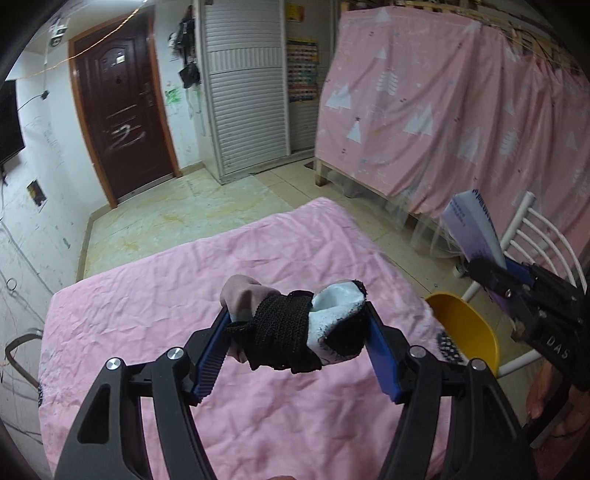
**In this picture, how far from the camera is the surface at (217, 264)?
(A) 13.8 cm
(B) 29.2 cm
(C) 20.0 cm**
B

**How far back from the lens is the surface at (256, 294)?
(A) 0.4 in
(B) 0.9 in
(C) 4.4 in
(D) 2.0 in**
C

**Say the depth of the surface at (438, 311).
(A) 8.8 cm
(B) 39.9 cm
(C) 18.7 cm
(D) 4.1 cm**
B

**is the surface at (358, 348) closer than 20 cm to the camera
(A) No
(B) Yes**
B

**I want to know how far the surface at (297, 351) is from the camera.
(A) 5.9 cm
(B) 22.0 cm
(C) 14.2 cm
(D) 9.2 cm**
D

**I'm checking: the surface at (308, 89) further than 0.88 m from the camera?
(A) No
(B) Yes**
B

